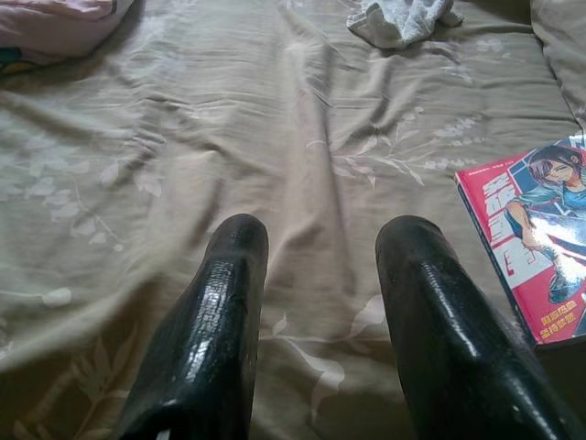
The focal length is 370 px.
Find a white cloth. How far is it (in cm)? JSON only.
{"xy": [389, 23], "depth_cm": 55.1}
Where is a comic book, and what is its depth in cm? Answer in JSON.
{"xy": [524, 199], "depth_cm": 35.9}
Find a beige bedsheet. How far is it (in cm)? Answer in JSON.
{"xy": [218, 109], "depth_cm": 46.5}
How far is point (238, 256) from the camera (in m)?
0.074
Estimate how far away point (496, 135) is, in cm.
46.7
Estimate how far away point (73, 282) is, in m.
0.323
